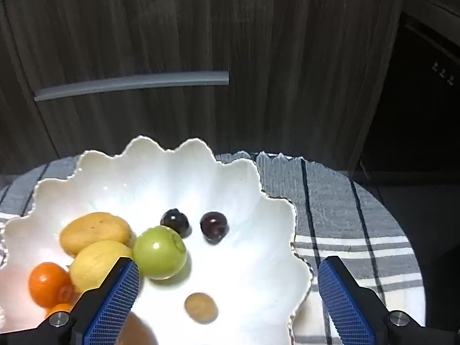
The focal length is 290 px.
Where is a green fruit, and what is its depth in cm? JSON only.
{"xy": [160, 254], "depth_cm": 23.0}
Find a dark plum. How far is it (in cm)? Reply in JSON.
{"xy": [214, 227], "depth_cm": 27.2}
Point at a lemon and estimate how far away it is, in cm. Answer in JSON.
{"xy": [96, 260], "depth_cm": 21.2}
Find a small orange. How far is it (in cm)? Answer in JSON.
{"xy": [49, 283], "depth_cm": 20.4}
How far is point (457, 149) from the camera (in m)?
0.380
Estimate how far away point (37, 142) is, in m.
0.813
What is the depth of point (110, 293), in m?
0.086
